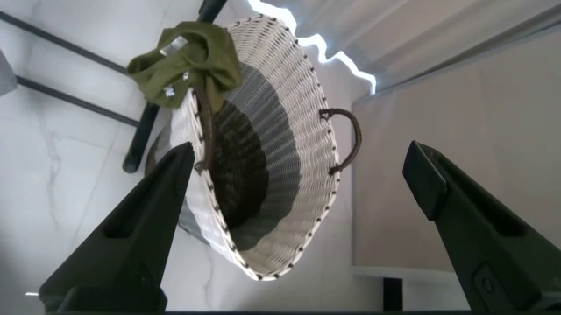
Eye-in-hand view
point (x=538, y=216) distance to camera (mm) = 816
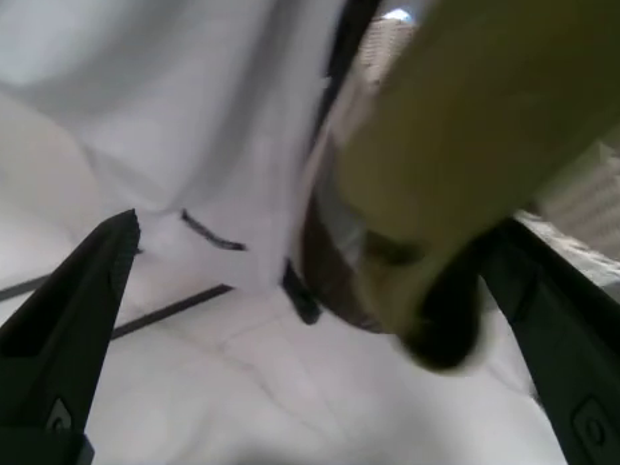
point (x=354, y=68) distance to camera (mm) = 590
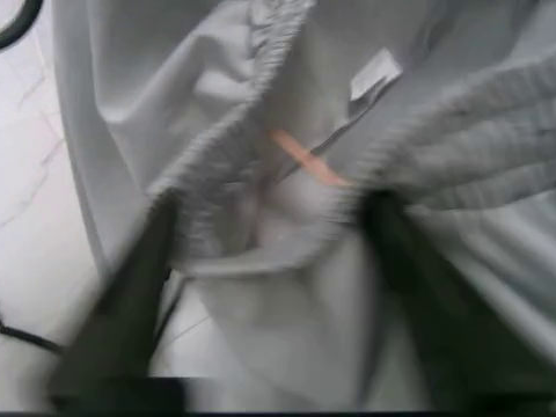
point (x=52, y=167) distance to camera (mm) = 1287
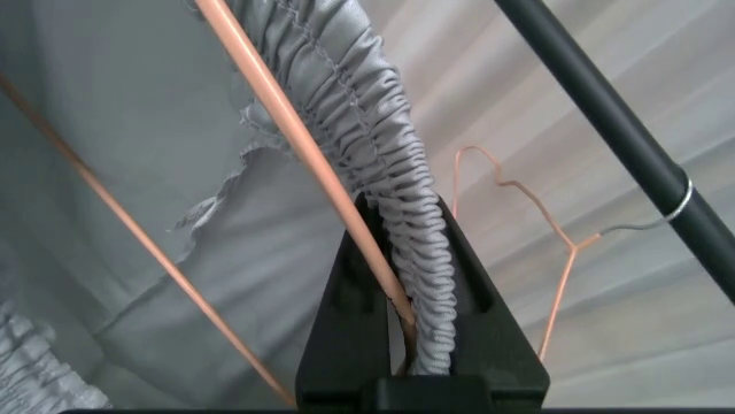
point (x=687, y=206) distance to camera (mm) = 242
